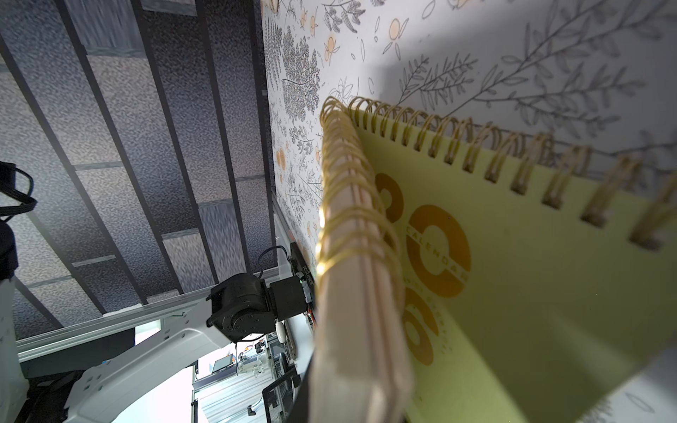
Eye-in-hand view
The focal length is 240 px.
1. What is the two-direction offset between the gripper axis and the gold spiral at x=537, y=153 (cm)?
right 6.4 cm and up 6.9 cm
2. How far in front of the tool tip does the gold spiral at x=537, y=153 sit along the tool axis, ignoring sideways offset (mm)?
17 mm
